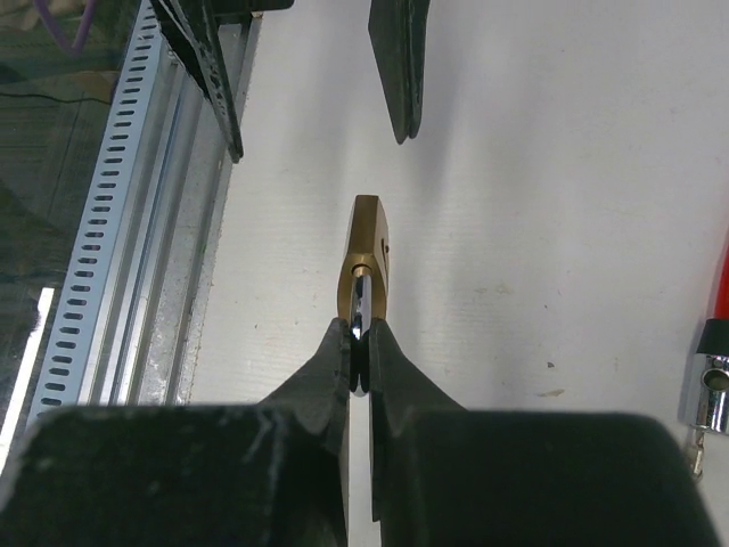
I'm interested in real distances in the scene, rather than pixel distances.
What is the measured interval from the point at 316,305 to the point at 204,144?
0.548 feet

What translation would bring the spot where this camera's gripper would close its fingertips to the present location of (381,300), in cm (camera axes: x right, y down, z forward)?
(0.7, -1.0, 0.4)

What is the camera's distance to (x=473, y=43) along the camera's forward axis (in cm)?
32.4

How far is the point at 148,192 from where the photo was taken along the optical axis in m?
0.35

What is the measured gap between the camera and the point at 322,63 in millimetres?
346

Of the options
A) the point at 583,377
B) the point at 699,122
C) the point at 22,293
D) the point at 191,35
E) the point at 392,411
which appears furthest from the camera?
the point at 22,293

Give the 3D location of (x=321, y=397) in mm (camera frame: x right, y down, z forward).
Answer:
(-8, 22, 82)

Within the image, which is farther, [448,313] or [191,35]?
[448,313]

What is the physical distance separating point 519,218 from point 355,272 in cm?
17.9

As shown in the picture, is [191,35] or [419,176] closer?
[191,35]

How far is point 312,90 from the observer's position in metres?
0.34

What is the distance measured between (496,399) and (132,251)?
0.937ft

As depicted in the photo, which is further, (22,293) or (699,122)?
(22,293)

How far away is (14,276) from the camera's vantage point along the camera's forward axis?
0.37 meters

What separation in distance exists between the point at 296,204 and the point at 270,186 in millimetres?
27

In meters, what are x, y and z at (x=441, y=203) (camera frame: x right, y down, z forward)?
(0.051, -0.050, 0.300)

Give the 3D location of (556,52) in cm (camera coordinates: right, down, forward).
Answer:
(13.4, -15.8, 31.0)

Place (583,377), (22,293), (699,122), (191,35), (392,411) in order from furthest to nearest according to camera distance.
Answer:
(22,293)
(699,122)
(583,377)
(191,35)
(392,411)

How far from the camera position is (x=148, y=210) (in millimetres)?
348

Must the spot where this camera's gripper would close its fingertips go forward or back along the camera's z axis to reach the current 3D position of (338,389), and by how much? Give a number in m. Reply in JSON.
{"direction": "back", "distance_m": 0.062}

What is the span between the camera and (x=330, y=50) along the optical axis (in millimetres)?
347

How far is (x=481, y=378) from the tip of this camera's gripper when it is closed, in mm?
146

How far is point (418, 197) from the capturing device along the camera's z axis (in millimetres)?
304

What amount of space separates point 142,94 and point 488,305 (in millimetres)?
335

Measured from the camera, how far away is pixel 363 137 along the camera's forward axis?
0.32 metres

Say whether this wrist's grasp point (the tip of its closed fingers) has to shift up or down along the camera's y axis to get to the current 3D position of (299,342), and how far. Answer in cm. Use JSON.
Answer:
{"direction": "down", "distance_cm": 2.6}

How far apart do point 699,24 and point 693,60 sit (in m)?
0.03
